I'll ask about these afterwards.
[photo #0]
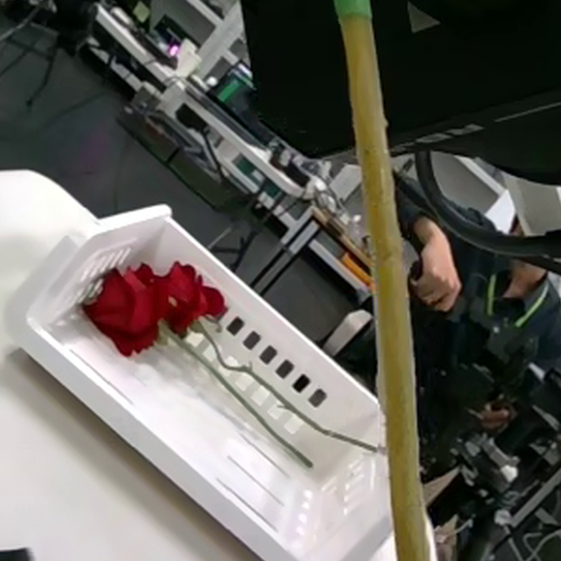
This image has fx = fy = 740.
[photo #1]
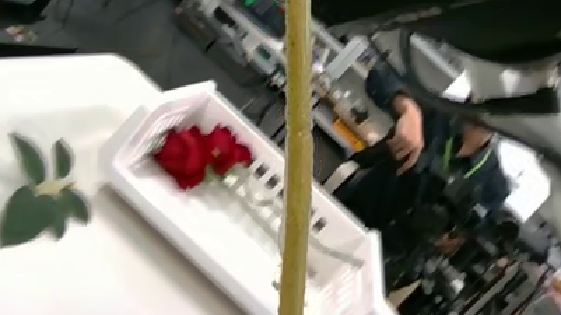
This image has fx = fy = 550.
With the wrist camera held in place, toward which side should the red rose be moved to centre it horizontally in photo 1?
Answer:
Right
